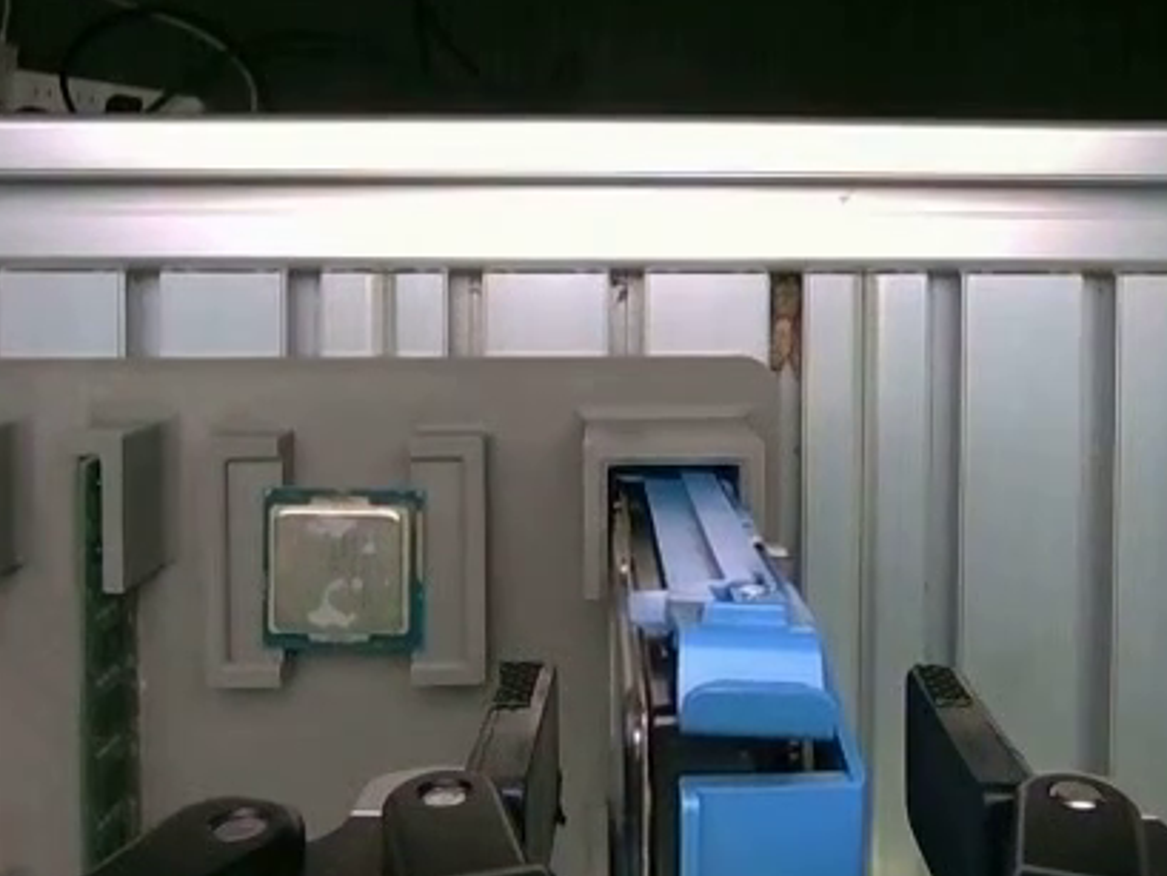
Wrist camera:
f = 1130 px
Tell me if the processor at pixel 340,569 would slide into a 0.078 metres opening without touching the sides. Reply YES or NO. YES.
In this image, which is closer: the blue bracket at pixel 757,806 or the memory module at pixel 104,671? The blue bracket.
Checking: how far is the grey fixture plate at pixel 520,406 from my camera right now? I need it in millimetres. 273 millimetres.
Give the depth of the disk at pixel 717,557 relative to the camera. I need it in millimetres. 171 millimetres.
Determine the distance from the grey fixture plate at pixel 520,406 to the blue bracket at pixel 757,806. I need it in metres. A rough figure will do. 0.16 metres.
